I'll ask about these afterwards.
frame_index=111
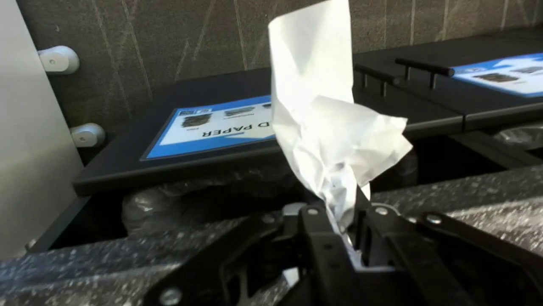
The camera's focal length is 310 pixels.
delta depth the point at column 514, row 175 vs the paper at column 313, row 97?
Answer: That's about 6 cm.
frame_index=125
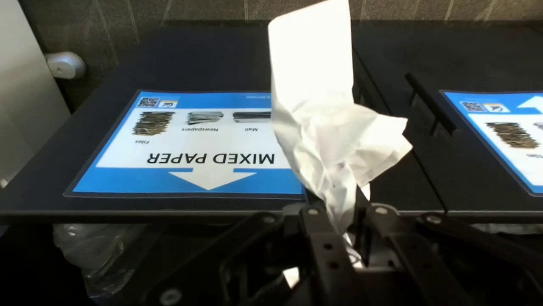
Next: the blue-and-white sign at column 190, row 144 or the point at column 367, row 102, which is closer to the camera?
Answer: The blue-and-white sign at column 190, row 144 is closer to the camera.
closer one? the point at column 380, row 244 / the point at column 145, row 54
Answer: The point at column 380, row 244 is the nearer one.
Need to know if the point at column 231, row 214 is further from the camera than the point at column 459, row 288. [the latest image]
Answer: yes
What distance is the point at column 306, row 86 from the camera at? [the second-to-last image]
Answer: Around 16 cm.
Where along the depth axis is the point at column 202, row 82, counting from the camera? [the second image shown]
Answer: Around 53 cm.
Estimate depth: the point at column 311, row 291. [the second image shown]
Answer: I'd estimate 8 cm.
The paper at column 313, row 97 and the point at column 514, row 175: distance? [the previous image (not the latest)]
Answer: Roughly 17 cm.
